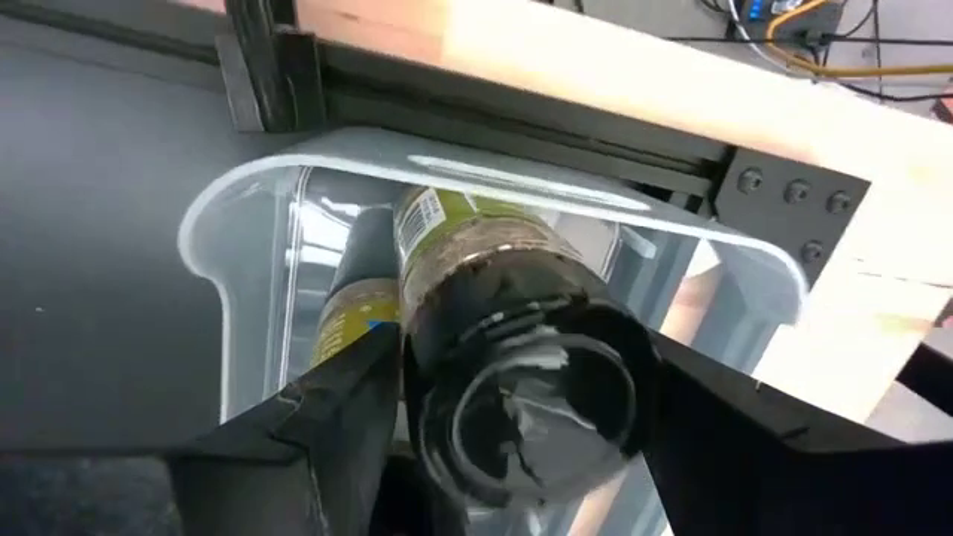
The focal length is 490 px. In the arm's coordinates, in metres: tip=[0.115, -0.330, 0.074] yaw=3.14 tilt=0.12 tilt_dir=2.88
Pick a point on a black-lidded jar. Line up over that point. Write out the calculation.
Black-lidded jar: pixel (530, 359)
Where the gripper would land: (520, 345)
Error right in the picture: about -0.005 m (measured parallel to the ground, though from here the point appears right of the landing spot)
Error up in the picture: about 0.015 m (measured parallel to the ground, though from here the point appears below the landing spot)
Picture right, in the arm's axes = (cos(yaw), sin(yaw)) = (cos(3.14), sin(3.14)) = (-1.000, 0.002)
Picture up, in the arm's axes = (-sin(yaw), cos(yaw)) = (-0.002, -1.000)
Move = error right * picture right + error up * picture up = -0.005 * (-1.000, 0.002) + 0.015 * (-0.002, -1.000) = (0.005, -0.015) m
New position = tip + move = (0.115, -0.330) + (0.005, -0.015) = (0.120, -0.345) m
Distance to move = sqrt(0.005^2 + (-0.015)^2) = 0.016 m
Lined up already (within 0.02 m)? 0.016 < 0.02, so yes
